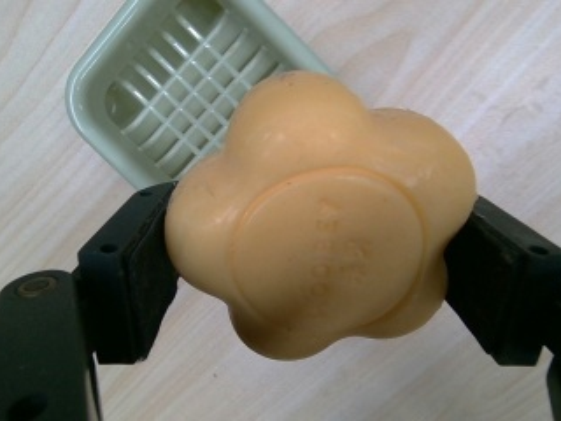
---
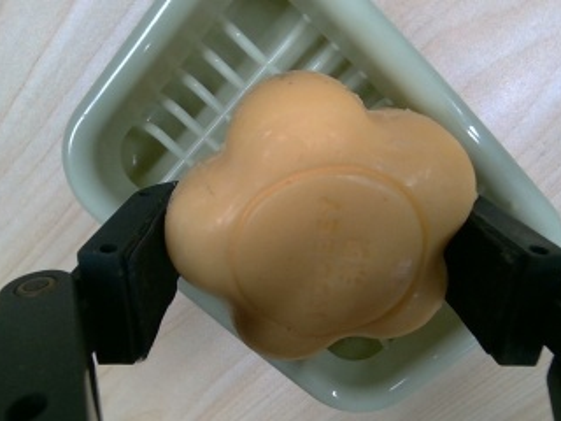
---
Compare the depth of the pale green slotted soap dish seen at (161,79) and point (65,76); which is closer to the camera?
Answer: The pale green slotted soap dish seen at (161,79).
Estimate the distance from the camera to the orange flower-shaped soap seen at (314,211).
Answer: 0.071 metres.
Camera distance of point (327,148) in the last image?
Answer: 0.068 metres.
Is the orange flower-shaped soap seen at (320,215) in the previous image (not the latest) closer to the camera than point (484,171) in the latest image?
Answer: Yep.
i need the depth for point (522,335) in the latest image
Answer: 0.074 metres.
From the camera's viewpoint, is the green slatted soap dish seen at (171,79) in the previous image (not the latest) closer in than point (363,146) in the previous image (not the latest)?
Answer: Nope.
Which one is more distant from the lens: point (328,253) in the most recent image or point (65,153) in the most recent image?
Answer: Point (65,153) in the most recent image.
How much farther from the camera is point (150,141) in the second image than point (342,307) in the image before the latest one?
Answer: 0.040 metres.
